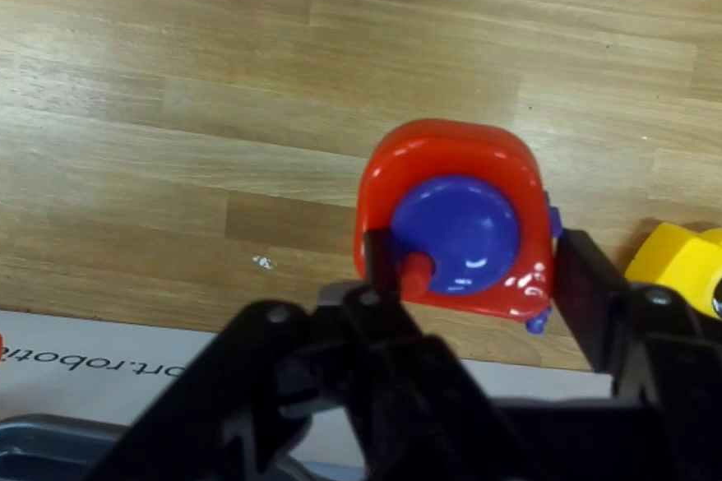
The blue disc is roughly 1.3 inches across.
The camera sees the blue disc at a depth of 6.2 inches.
